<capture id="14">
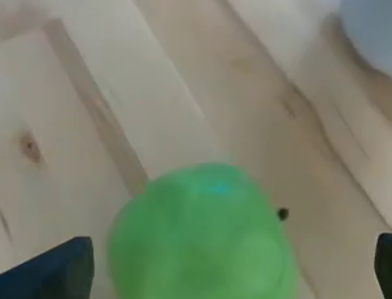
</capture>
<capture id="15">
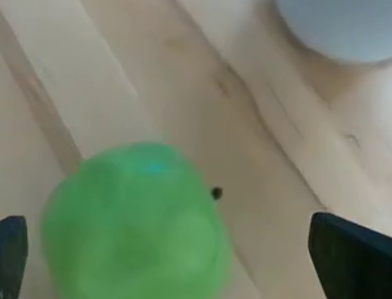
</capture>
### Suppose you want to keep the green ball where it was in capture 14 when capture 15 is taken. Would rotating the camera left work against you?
no

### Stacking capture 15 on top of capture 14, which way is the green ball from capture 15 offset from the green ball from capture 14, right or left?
left

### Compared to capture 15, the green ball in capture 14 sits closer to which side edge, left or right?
right

